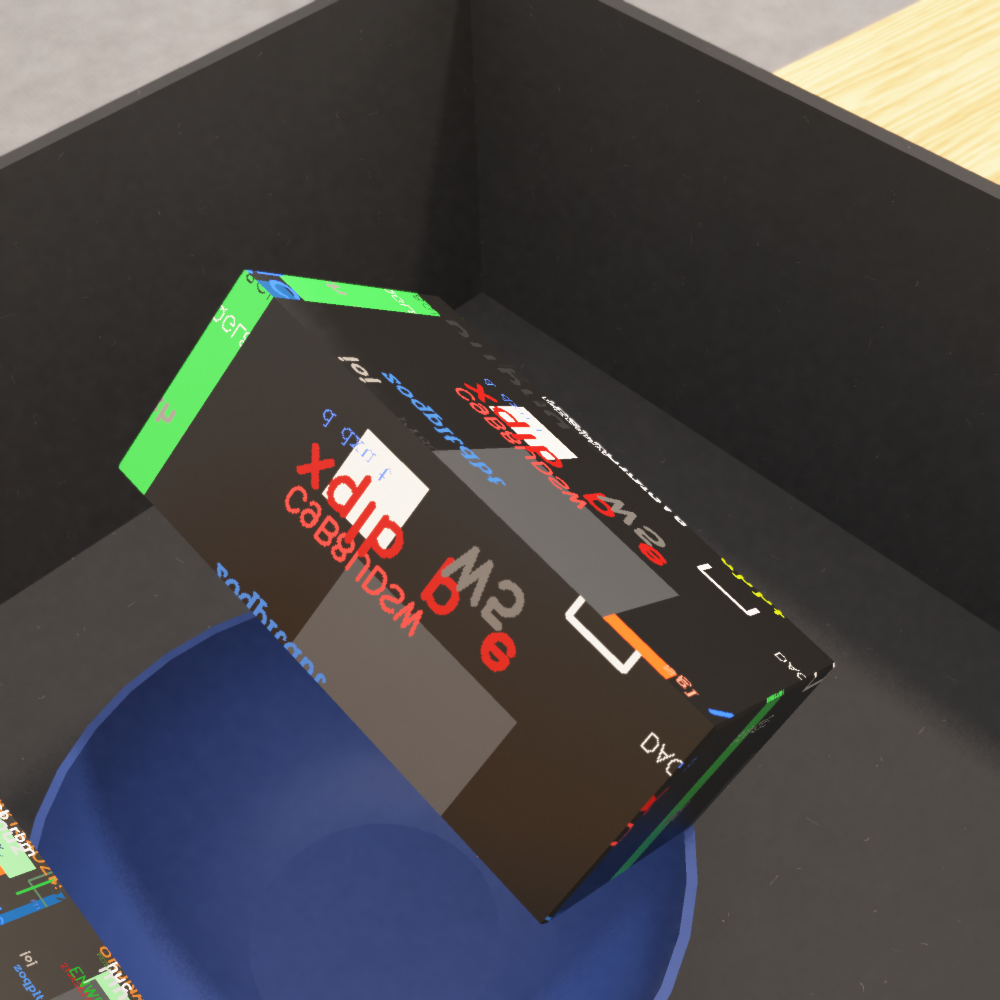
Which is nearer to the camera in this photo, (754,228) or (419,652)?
(419,652)

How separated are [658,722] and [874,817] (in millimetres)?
194

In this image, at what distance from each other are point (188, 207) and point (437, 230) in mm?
133

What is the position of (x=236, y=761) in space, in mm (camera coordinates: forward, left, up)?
(498, 85, -85)

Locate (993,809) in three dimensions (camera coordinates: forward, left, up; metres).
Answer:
(0.501, -0.160, -0.101)

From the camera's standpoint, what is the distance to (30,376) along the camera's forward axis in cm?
51.9

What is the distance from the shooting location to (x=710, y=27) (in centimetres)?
245.8

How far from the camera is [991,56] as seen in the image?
80.4 centimetres

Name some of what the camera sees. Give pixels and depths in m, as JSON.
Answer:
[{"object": "box", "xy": [469, 578], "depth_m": 0.356}]

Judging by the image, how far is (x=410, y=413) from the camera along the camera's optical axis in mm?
370

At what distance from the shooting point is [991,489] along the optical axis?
0.51m

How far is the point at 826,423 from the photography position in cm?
55.7

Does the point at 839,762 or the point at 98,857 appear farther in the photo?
the point at 839,762

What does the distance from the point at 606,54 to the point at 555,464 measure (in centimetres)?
19.7

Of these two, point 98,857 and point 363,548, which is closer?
point 363,548

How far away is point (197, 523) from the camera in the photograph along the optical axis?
1.285 ft

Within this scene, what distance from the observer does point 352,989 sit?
46.1 cm

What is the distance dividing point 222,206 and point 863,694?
28.1 cm
